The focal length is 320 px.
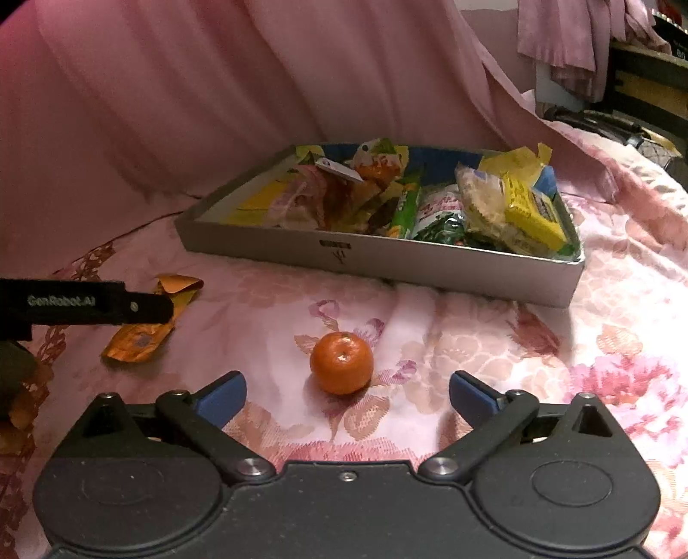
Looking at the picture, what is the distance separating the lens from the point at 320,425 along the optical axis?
0.154 m

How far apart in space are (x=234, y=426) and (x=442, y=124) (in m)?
0.421

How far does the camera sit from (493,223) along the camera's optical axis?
20.5 centimetres

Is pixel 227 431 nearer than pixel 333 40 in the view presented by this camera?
Yes

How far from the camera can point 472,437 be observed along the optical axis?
0.067 m

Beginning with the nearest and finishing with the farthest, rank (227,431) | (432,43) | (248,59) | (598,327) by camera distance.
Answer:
(227,431) → (598,327) → (432,43) → (248,59)

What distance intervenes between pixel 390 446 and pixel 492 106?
0.409 meters

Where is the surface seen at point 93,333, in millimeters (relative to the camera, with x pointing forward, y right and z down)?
(212, -220, 32)

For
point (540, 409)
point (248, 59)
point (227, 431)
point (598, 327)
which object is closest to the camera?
point (540, 409)

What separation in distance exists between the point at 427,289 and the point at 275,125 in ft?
1.176

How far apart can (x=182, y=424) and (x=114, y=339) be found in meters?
0.186

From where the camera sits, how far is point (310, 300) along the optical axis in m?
0.220

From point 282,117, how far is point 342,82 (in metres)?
0.106

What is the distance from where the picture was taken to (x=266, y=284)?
239 mm

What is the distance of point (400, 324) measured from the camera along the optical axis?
0.197m

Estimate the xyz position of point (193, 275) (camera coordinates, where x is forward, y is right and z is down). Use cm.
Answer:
(26.3, -13.8, -1.8)

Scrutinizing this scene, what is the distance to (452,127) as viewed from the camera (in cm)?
37.6

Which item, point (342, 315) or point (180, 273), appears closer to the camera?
point (342, 315)

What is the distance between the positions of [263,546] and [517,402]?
7.6 centimetres

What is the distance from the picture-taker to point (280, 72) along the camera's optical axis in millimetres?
357

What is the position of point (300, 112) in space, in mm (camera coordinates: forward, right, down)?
(403, -68, -264)

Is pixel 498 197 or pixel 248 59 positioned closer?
pixel 498 197

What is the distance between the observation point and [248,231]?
24.8 cm
